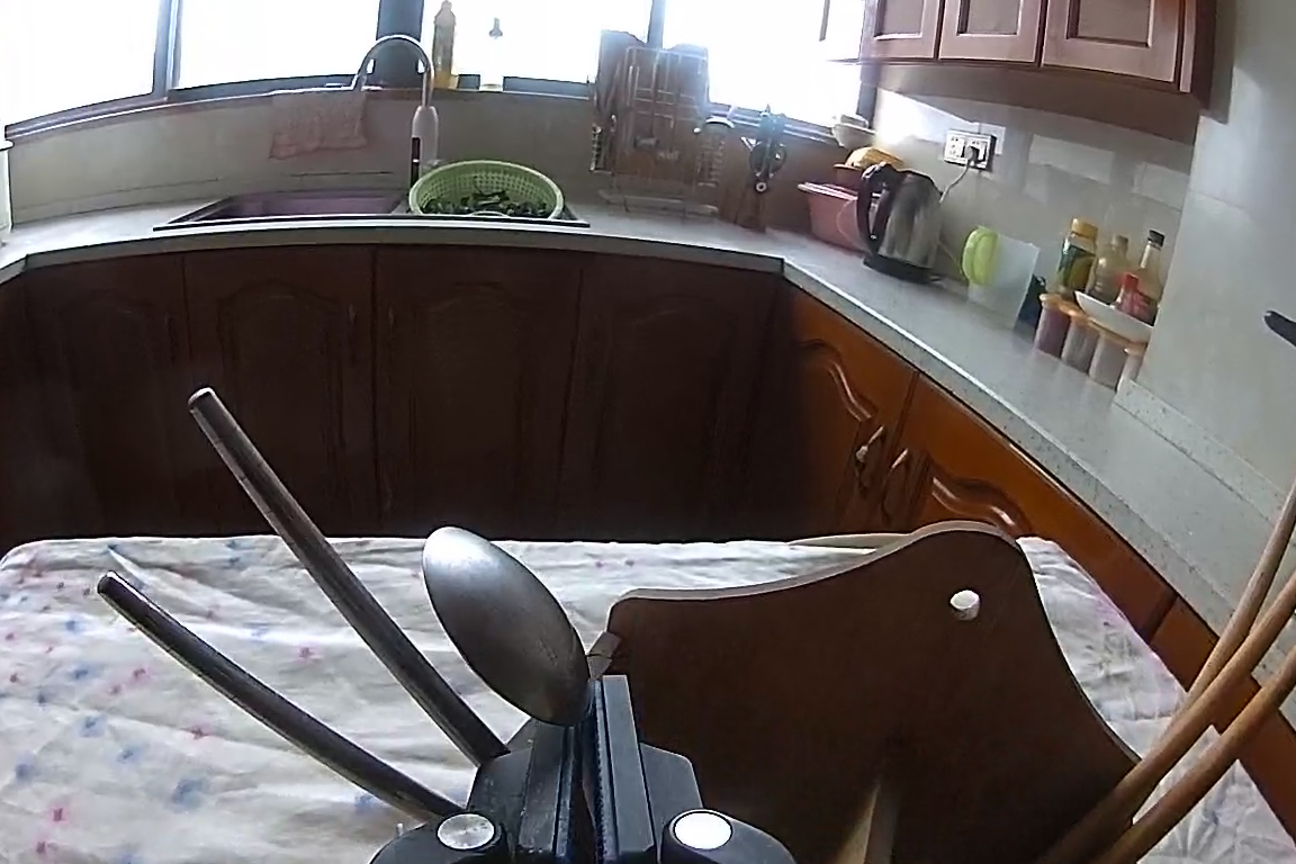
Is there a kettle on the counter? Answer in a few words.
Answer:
Yes, a metal one.
Compare the spoon at (510, 623) with the wooden holder at (847, 683): which one is closer to the camera?
Answer:
The spoon
Measure the width of the spoon at (510, 623) from the image. [centimetres]
Answer:
Approximately 1.6 centimetres
Along whichever side is longest, how long is the spoon at (510, 623) (centimetres)?
Answer:
Approximately 3.6 centimetres
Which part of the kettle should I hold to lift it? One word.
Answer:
Handle
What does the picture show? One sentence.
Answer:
A gripper points at a spoon and a wooden board over a cloth-covered table in a kitchen with dark wooden cabinets, a sink and a long counter.
